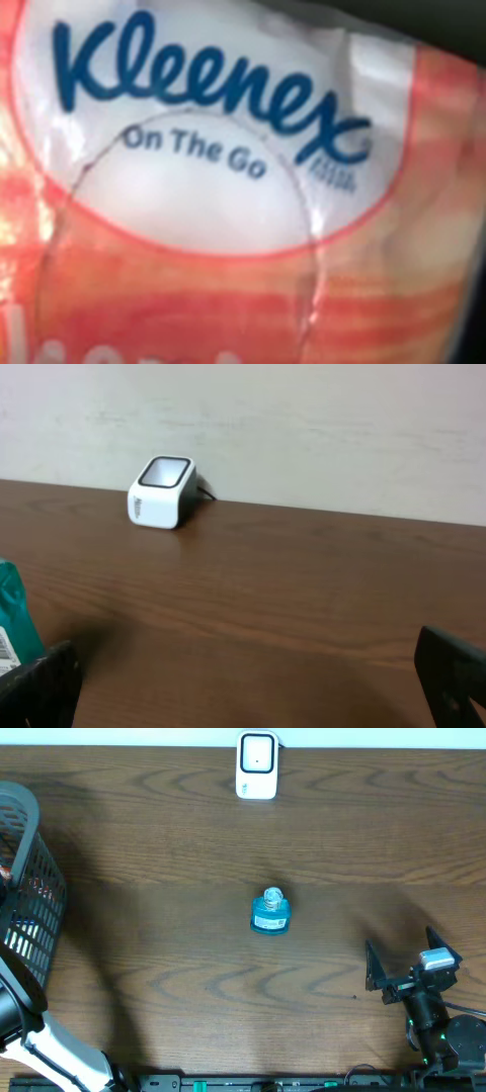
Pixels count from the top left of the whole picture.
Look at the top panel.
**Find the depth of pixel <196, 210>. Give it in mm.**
64mm

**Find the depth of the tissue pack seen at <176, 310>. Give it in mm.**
65mm

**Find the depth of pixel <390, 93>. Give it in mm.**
66mm

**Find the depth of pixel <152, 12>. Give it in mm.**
65mm

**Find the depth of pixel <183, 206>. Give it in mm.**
64mm

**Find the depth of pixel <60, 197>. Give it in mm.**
64mm

